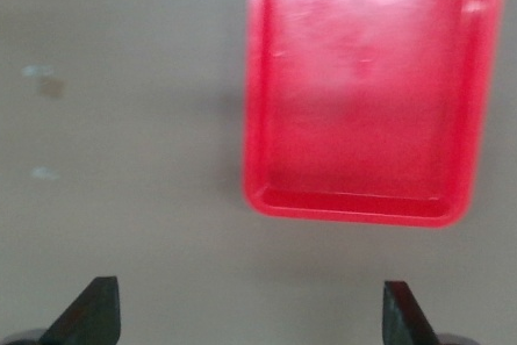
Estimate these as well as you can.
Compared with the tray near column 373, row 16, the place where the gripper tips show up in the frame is lower.
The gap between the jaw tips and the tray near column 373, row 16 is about 0.403 m.
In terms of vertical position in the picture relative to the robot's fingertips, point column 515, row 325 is further down.
